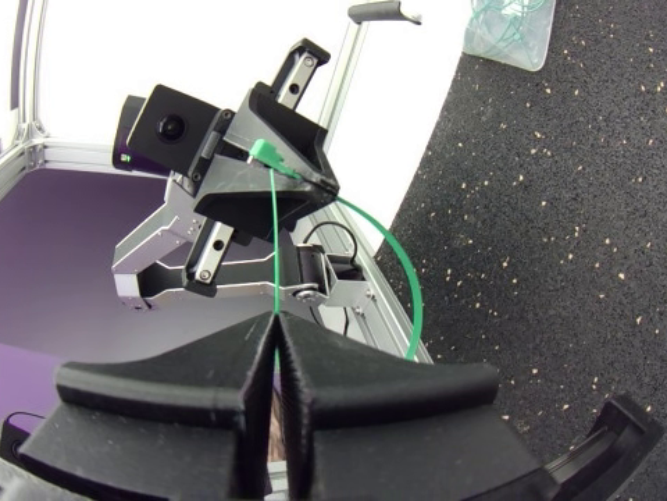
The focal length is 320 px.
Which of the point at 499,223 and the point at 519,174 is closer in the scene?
the point at 519,174

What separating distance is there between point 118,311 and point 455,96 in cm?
134.9

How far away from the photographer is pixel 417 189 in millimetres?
442

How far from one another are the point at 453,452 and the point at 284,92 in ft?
0.575

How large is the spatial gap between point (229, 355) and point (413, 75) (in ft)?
1.753

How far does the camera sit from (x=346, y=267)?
1.661 ft

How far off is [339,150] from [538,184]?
50.2cm

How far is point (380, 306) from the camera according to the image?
46.5 cm

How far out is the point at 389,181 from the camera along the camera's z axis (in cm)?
52.6

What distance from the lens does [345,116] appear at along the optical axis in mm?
689

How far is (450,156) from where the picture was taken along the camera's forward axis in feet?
1.253

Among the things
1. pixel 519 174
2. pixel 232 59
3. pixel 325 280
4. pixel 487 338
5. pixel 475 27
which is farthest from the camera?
pixel 232 59

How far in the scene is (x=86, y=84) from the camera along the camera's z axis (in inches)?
19.16

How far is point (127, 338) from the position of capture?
1035 mm

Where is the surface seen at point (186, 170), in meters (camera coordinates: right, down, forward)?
(-0.086, -0.048, 0.169)

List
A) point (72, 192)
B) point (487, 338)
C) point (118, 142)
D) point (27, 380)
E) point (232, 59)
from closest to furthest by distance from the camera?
point (118, 142)
point (487, 338)
point (232, 59)
point (27, 380)
point (72, 192)

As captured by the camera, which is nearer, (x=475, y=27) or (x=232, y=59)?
(x=475, y=27)

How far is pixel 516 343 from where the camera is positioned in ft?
0.910

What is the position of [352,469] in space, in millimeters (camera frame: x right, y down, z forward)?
(4, 28, 34)

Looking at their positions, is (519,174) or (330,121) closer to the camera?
(519,174)

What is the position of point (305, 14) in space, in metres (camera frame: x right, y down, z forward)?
(-0.041, -0.532, 0.571)

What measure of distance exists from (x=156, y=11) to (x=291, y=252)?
600 mm

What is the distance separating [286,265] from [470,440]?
43.5 cm
